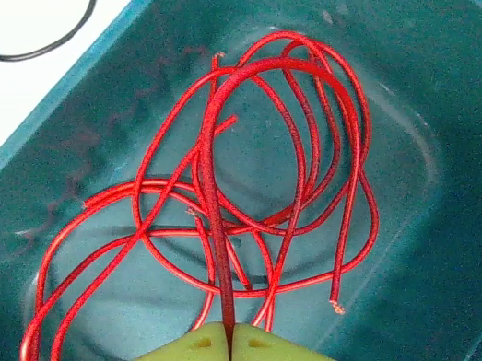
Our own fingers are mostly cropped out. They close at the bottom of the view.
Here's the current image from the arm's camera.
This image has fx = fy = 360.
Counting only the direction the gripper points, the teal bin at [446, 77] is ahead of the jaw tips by 99 mm.
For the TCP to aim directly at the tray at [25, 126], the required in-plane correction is 65 mm to the left and 46 mm up.
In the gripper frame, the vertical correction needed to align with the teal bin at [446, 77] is 55 mm up.
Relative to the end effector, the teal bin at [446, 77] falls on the right.
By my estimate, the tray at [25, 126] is 114 mm from the camera.
